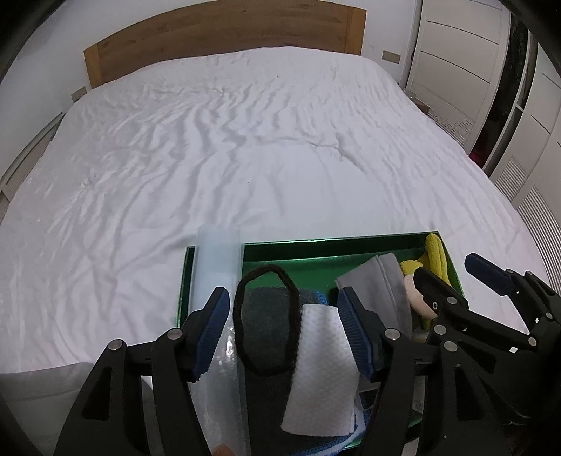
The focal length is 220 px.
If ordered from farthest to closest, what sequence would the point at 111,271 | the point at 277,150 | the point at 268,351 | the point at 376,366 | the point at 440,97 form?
the point at 440,97 > the point at 277,150 > the point at 111,271 > the point at 268,351 > the point at 376,366

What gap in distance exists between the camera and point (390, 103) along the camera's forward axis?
1.689 feet

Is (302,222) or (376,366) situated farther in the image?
(302,222)

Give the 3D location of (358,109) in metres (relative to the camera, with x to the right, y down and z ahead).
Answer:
(0.192, -0.318, 0.440)

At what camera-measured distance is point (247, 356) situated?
0.403ft

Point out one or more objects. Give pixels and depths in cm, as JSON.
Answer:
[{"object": "wide white bed", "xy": [245, 147], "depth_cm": 30.5}, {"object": "green tray", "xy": [351, 246], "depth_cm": 19.3}]

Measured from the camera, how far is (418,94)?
0.949 metres

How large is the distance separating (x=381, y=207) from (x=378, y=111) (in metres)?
0.395

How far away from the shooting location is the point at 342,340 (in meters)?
0.118

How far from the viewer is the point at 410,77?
938mm

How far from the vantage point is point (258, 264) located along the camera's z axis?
191 mm

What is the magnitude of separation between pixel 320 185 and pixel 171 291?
207 mm

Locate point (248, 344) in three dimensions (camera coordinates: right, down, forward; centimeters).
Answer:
(-2.1, 7.0, 12.7)

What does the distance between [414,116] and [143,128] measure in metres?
0.727

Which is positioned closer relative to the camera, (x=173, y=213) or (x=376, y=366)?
(x=376, y=366)

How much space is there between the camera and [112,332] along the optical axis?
14.2 cm

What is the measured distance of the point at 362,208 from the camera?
0.790ft

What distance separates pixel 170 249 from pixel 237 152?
0.178m
